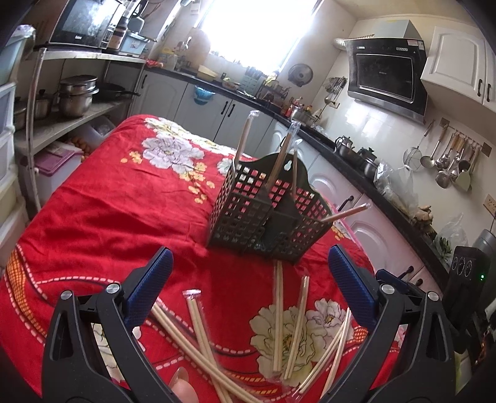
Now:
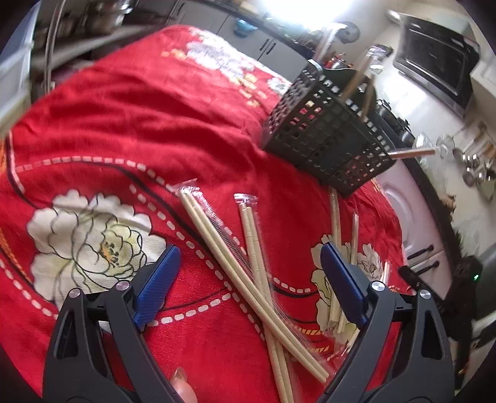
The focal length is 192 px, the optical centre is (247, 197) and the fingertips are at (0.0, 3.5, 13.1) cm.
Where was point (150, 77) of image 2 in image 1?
[111, 199]
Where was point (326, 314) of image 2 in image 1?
[270, 366]
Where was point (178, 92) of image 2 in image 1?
[134, 211]
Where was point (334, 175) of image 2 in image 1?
[276, 250]
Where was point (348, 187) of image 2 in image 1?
[294, 255]
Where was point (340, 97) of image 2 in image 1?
[268, 182]
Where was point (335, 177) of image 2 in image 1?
[278, 251]
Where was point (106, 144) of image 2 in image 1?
[92, 266]
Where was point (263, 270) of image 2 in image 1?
[207, 341]
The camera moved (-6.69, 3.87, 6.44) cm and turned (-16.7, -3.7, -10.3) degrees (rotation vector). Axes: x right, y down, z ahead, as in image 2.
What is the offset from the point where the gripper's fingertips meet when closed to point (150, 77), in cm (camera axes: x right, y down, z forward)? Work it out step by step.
Match in image 1: (111, 199)
Lens distortion: too large to triangulate
Depth: about 17.5 cm
Right of the camera: about -11.7 cm
Down from the camera: about -14.4 cm
From the fingertips = (right, down, depth) - fingertips = (-11.7, -14.4, 17.5) - (0.0, 3.5, 13.1) = (-11.7, -17.9, 4.4) cm
Between the fingers? no
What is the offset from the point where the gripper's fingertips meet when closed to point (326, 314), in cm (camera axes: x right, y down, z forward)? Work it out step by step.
Match in image 1: (270, 366)
Lens distortion: too large to triangulate
Depth: about 14.2 cm
Right of the camera: about 7.4 cm
Down from the camera: about 10.9 cm
From the fingertips = (right, down, depth) - fingertips = (7.4, 10.9, 14.2) - (0.0, 3.5, 13.1) = (7.4, 7.4, 1.1) cm
Between the fingers? no
